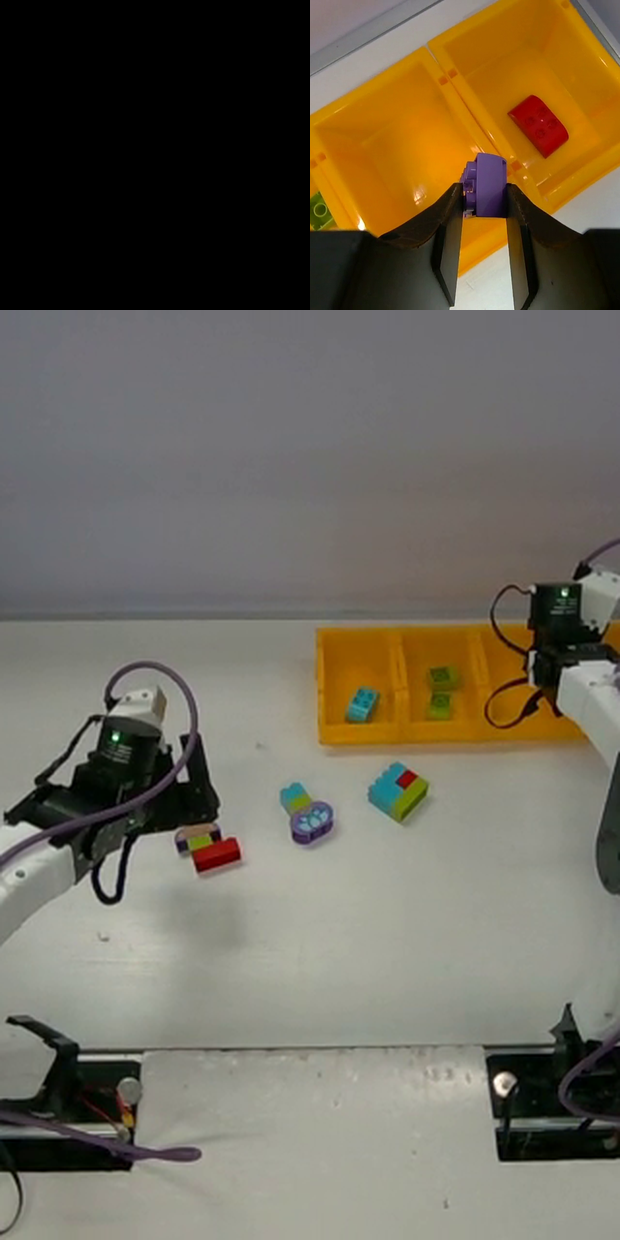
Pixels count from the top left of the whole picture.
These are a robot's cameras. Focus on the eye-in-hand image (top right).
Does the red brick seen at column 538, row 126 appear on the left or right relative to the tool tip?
Right

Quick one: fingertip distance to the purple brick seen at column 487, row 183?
Approx. 2.9 centimeters

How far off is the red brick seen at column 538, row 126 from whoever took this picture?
Approx. 25.3 centimeters

